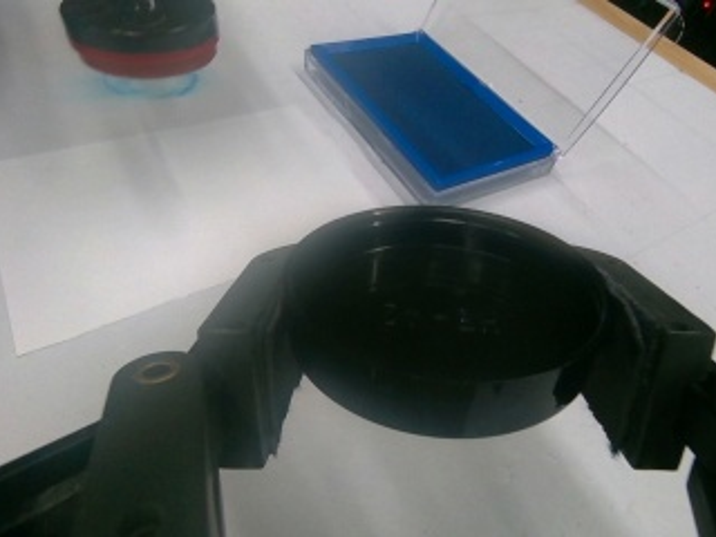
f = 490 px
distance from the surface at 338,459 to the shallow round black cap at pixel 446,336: 3.1 in
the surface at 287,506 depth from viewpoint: 5.8 in
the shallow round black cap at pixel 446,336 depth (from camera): 4.0 in
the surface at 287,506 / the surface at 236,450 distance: 3.3 in
